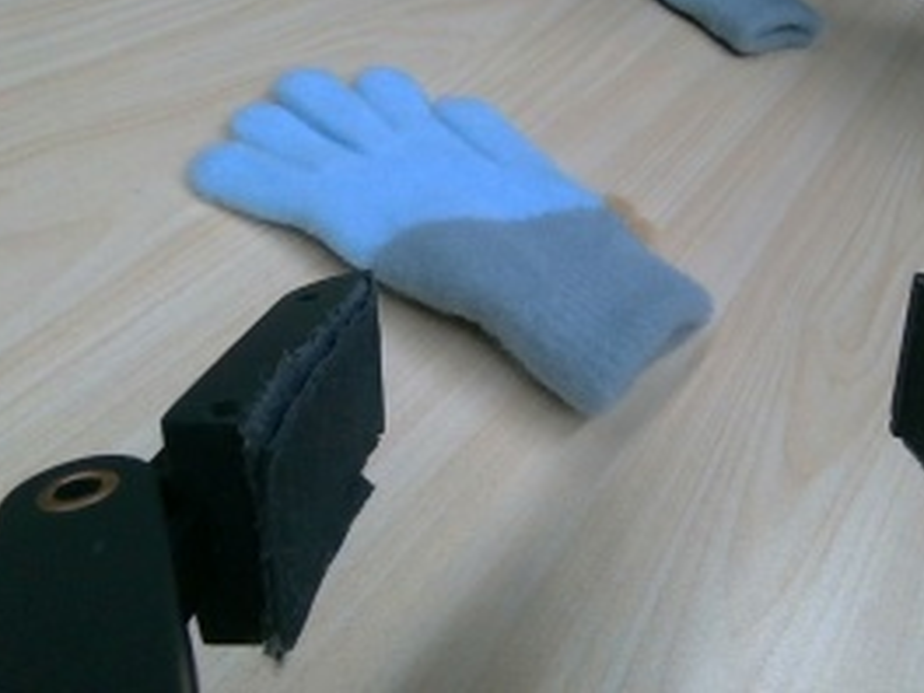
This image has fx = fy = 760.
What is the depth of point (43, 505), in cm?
6.1
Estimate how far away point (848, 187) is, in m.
0.278
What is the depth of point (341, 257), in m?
0.184
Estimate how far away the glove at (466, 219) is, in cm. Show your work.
Actual span ≈ 13.3 cm
Endpoints: (259, 101), (679, 340)
Span in pixels = sqrt((679 - 259)^2 + (340 - 101)^2) = 483 px
Distance from the camera = focal length * actual span / span in pixels = 760 * 13.3 / 483 = 20.9 cm
